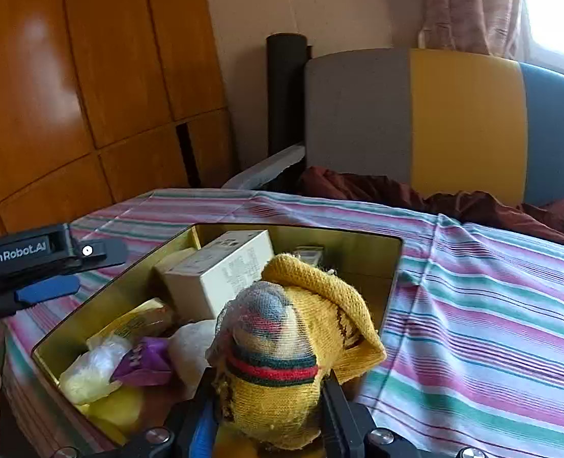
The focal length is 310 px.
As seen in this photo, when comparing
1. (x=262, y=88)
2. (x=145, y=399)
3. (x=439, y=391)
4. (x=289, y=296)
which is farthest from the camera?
(x=262, y=88)

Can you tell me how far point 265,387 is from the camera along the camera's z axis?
8.2 centimetres

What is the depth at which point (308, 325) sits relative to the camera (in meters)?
0.093

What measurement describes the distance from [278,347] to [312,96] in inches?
42.97

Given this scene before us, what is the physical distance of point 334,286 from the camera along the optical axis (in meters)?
0.105

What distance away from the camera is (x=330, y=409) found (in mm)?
85

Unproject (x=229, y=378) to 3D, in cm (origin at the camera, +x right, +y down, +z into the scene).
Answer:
(-1.6, 4.5, 8.7)

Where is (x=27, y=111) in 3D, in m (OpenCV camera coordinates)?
(-0.695, -0.383, 0.626)

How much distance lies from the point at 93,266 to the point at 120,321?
0.134m

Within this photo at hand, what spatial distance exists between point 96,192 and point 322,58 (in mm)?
891

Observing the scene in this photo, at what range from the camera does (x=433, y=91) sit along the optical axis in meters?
0.834

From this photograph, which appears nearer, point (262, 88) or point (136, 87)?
point (136, 87)

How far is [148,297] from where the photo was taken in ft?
1.127

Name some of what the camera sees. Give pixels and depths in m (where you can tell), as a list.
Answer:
- white carton (223, 277): 0.264 m
- gold tin box (390, 254): 0.302 m
- rolled yellow sock (288, 345): 0.085 m
- maroon cloth (523, 207)
- wooden wall panel (13, 65)
- purple packet (143, 357): 0.203 m

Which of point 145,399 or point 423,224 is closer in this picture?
point 145,399

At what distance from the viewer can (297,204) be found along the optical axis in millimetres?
551

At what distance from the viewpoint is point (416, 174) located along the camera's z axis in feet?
3.026

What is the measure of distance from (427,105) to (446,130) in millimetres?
94
